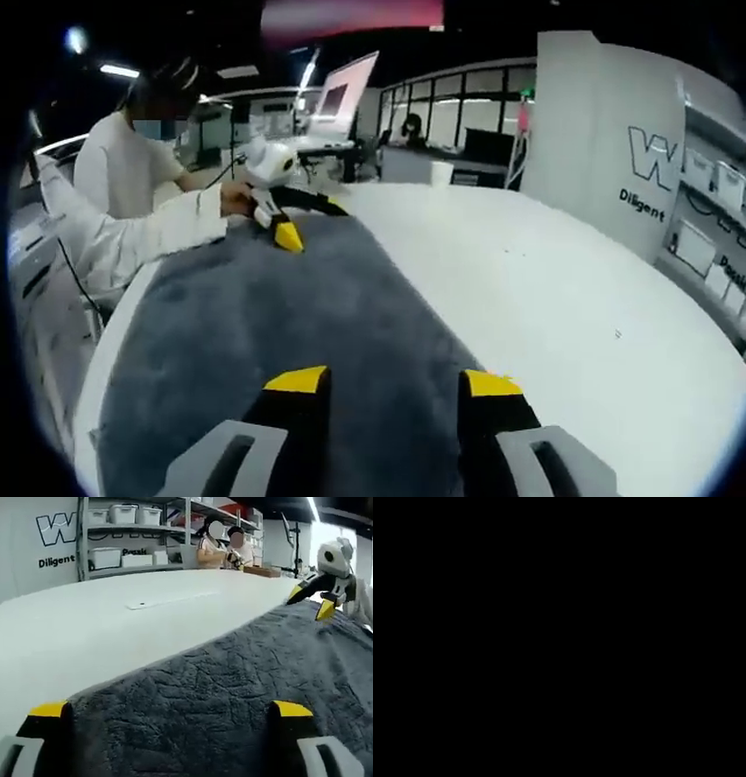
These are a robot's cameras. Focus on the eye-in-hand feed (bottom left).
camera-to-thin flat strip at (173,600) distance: 39.5 centimeters
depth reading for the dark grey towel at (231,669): 16.3 centimeters
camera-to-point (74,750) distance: 7.1 centimeters
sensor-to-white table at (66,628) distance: 23.0 centimeters
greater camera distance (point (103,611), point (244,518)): point (244,518)
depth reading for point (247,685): 14.2 centimeters
